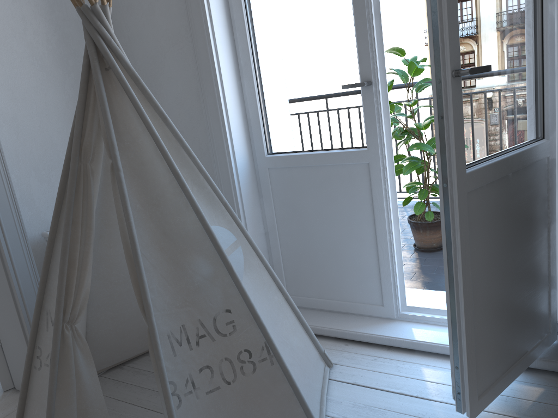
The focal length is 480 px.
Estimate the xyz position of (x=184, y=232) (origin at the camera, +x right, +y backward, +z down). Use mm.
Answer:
(-293, -1499, 60)

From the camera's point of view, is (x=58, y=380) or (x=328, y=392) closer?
(x=58, y=380)

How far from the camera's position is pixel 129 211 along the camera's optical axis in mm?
1384

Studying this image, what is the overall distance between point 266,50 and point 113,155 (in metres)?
0.98

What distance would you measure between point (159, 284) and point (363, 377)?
910mm

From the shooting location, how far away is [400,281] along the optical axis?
83.7 inches

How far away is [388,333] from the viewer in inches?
80.2

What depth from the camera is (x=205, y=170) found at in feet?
5.42

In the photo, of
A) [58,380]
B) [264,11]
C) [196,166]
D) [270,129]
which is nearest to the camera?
[58,380]

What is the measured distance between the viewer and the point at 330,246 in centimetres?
221

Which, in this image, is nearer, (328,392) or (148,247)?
(148,247)

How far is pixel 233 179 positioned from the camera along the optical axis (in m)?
2.19

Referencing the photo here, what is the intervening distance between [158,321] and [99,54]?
84 cm

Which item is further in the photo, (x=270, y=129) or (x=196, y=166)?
(x=270, y=129)

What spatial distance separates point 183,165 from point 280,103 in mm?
700

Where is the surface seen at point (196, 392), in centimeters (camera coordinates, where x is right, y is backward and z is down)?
(-24, -140, 52)

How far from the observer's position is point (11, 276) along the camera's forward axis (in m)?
1.90

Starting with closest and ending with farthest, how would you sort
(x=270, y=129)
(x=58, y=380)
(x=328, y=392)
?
(x=58, y=380) → (x=328, y=392) → (x=270, y=129)

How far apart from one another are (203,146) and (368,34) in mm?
891

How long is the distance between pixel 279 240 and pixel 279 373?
912mm

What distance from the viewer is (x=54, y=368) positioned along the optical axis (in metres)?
1.38

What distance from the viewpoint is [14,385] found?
2.14 metres

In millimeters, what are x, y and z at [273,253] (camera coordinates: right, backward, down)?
(-28, -2384, 200)
